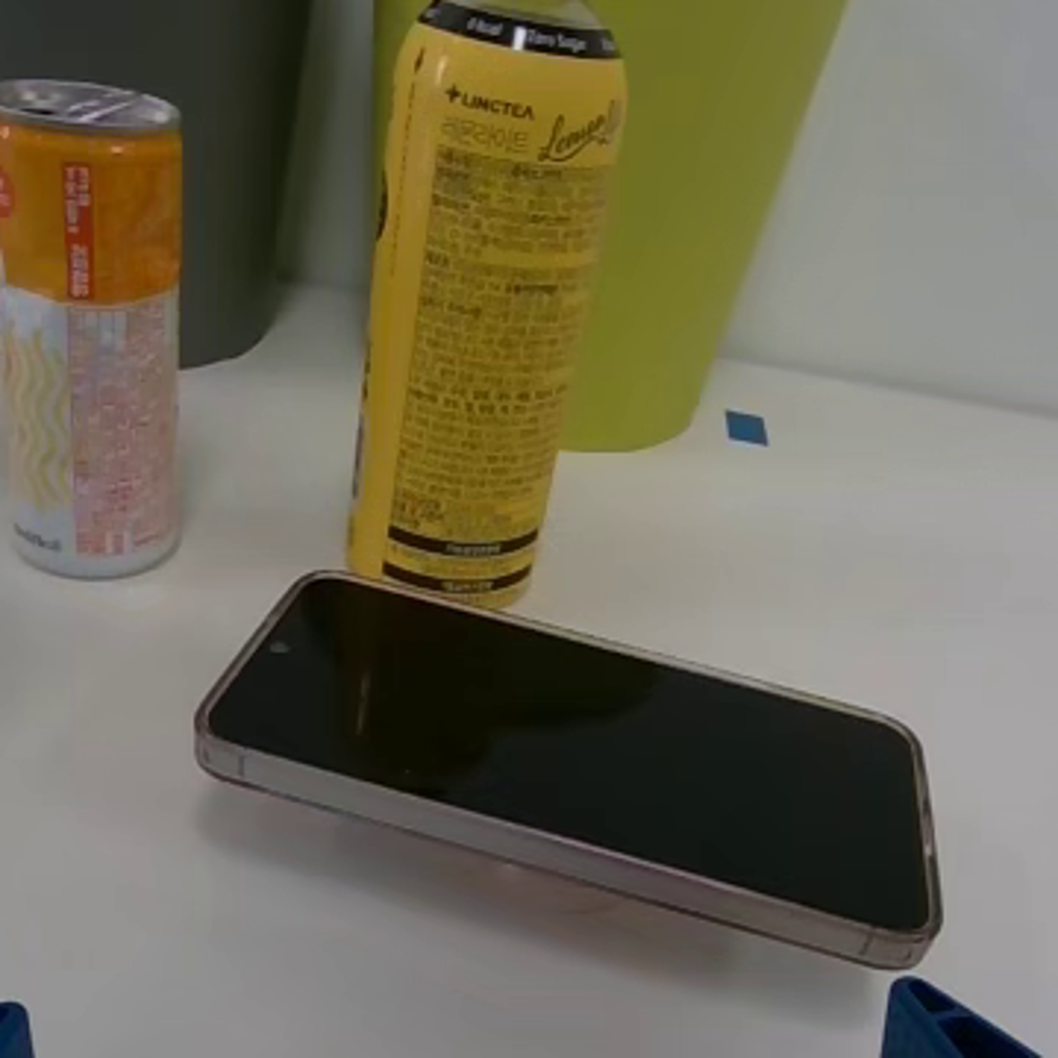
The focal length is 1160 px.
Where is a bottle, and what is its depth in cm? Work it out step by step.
Pixel: (492, 251)
Endpoints: (382, 193), (601, 236)
Span in pixels = sqrt((601 - 382)^2 + (236 - 193)^2) = 223 px
Physical span: about 6.1 cm
Depth = focal length * physical span / span in pixels = 1160 * 6.1 / 223 = 31.7 cm
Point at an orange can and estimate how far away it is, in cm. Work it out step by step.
Pixel: (86, 321)
Endpoints: (77, 83), (77, 577)
Span in pixels = 577 - 83 = 494 px
Physical span: about 13.9 cm
Depth = focal length * physical span / span in pixels = 1160 * 13.9 / 494 = 32.6 cm
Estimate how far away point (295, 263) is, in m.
0.619
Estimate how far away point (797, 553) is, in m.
0.451
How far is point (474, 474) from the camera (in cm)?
34.1
